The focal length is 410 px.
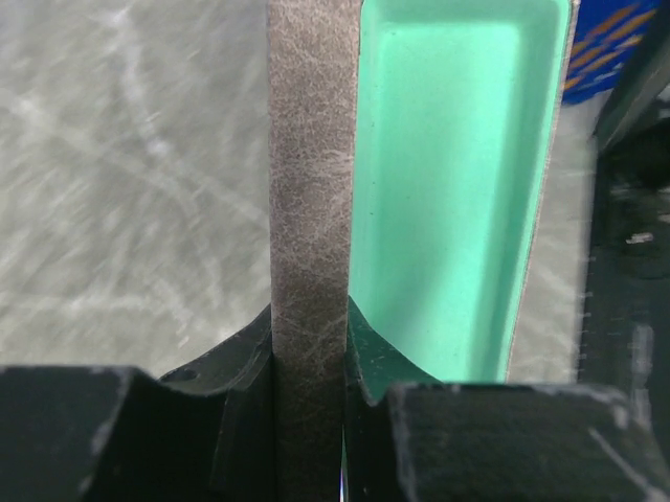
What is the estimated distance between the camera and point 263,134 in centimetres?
39.0

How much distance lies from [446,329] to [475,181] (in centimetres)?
6.1

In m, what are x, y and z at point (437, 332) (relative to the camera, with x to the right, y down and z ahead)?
(0.043, 0.033, 0.170)

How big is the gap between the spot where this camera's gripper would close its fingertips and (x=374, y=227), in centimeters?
3.7

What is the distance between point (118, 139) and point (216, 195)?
10.0 cm

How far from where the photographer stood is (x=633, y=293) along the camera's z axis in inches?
16.43

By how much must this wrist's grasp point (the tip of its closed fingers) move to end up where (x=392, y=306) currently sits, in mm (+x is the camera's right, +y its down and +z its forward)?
(30, 4, 20)

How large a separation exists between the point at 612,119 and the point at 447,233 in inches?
2.50

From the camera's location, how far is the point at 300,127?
77 millimetres

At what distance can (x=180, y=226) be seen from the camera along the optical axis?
359mm

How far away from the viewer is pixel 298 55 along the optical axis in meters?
0.073

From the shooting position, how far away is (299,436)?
0.093 m

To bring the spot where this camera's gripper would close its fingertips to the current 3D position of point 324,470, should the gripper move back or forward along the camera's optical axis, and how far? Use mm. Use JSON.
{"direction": "back", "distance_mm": 53}

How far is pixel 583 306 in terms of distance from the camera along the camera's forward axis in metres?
0.408

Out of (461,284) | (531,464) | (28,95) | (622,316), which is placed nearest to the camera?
(531,464)

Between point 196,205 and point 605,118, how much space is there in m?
0.315

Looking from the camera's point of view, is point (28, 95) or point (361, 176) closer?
point (361, 176)

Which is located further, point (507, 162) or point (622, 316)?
point (622, 316)

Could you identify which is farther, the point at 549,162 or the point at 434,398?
the point at 549,162

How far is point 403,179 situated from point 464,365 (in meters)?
0.083

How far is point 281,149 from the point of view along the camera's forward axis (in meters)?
0.078

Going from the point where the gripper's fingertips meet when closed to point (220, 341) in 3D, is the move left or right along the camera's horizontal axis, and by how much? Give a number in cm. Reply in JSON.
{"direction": "left", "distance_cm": 9.0}

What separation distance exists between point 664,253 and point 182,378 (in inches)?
20.26

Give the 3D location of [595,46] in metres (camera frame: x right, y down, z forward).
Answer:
(0.238, -0.189, 0.369)

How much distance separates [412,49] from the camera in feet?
0.455

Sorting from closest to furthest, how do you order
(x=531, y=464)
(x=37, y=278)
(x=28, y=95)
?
(x=531, y=464)
(x=37, y=278)
(x=28, y=95)

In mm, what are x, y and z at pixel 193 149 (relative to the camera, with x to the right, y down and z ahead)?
(-129, -96, 375)
